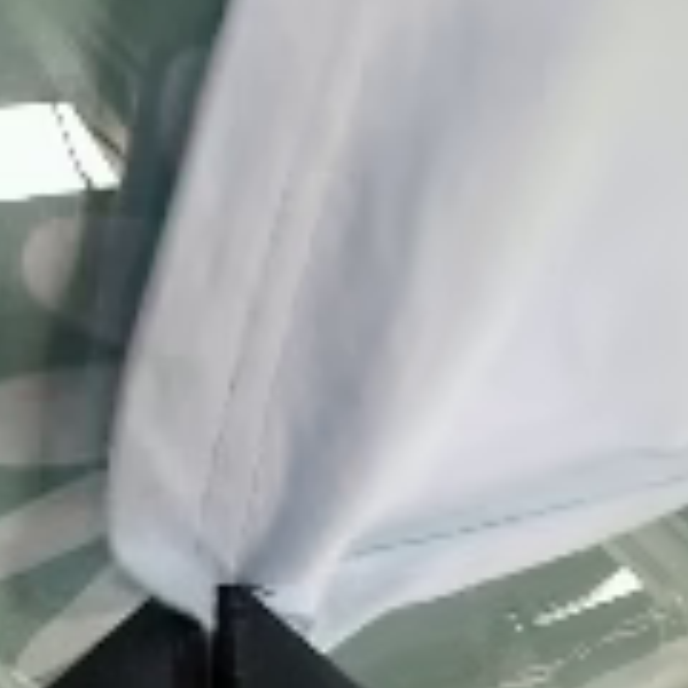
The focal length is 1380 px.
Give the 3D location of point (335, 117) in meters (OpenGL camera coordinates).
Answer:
(-0.001, 0.024, -0.148)

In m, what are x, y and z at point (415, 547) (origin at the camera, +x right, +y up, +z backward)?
(0.012, -0.033, -0.226)

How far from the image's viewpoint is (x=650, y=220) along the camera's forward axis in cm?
20.6

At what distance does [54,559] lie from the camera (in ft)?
0.552

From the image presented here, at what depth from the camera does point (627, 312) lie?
0.717 feet

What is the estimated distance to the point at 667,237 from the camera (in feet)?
0.695

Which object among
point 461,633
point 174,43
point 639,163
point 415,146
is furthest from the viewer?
point 461,633

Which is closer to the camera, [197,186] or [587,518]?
[197,186]

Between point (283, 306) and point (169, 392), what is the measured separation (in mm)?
17

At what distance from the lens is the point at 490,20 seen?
0.503ft

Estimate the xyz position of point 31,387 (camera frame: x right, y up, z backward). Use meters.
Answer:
(-0.034, -0.005, -0.147)

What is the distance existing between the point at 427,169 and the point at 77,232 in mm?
45

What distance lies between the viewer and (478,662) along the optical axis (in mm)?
286

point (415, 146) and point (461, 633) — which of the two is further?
point (461, 633)

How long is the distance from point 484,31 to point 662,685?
10.79 inches

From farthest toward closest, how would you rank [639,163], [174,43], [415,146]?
1. [639,163]
2. [415,146]
3. [174,43]

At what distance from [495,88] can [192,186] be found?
0.040m

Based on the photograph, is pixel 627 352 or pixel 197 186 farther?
pixel 627 352

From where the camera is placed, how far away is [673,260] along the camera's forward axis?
0.217m

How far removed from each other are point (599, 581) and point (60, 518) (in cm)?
16.7

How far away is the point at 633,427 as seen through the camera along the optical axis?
24.6 centimetres

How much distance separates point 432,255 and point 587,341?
0.173ft

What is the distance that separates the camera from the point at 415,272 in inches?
6.76
